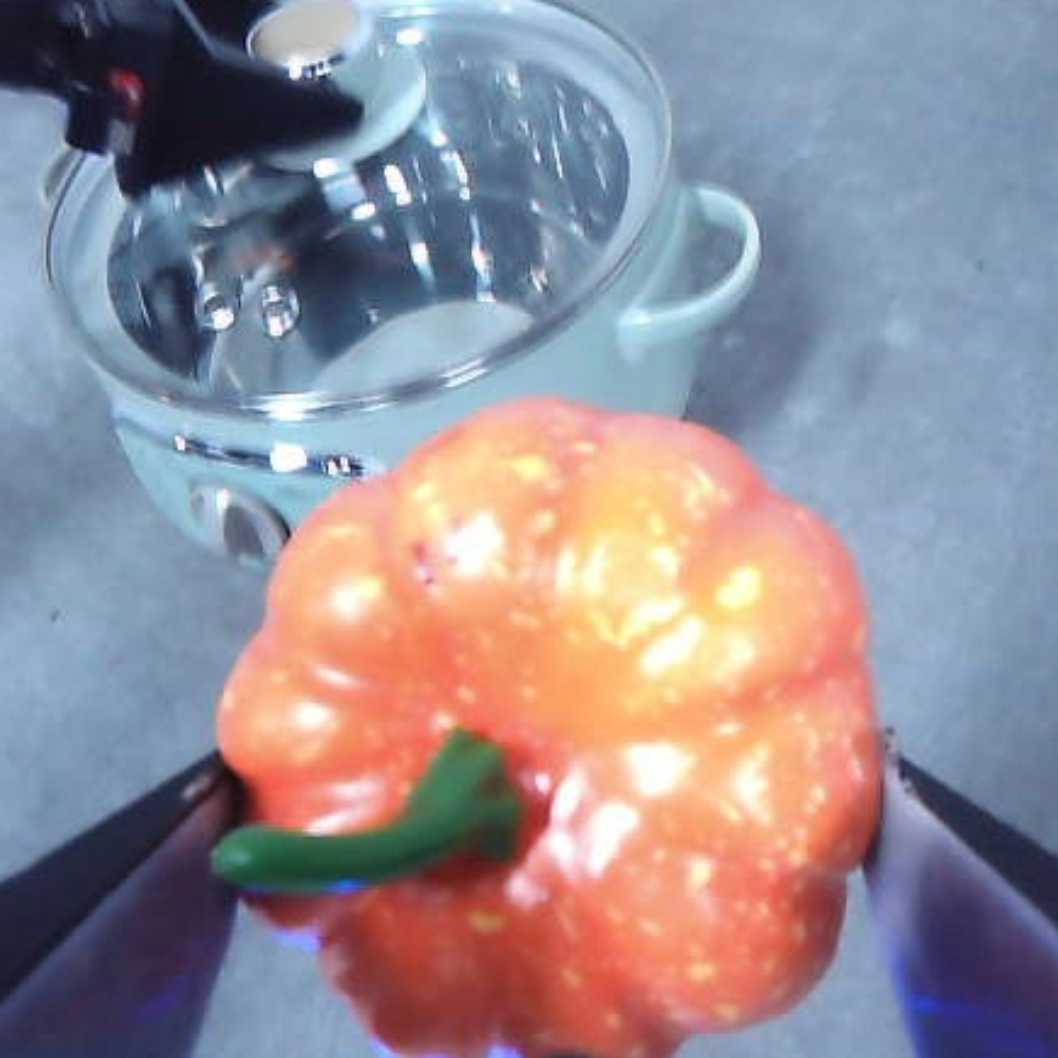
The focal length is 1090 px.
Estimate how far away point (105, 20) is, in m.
0.329
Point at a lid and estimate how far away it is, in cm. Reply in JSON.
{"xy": [387, 205], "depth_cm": 52.1}
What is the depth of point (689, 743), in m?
0.103
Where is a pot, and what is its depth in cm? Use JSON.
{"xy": [657, 297], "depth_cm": 39.2}
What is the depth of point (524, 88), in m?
0.463
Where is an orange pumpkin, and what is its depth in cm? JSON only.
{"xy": [584, 713], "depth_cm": 10.6}
